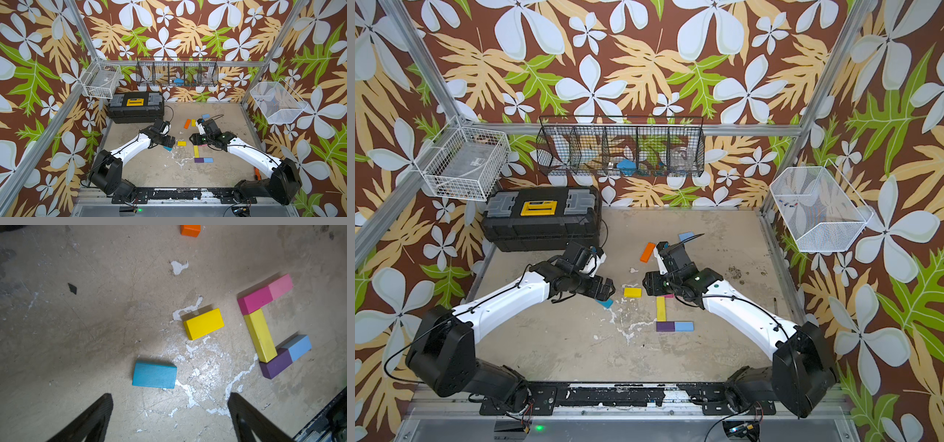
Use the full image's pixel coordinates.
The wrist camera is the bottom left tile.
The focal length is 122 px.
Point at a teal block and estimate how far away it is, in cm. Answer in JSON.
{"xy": [154, 374], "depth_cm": 16.8}
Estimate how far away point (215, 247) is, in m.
0.21
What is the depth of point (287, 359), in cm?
22.9
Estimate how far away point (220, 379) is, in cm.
21.0
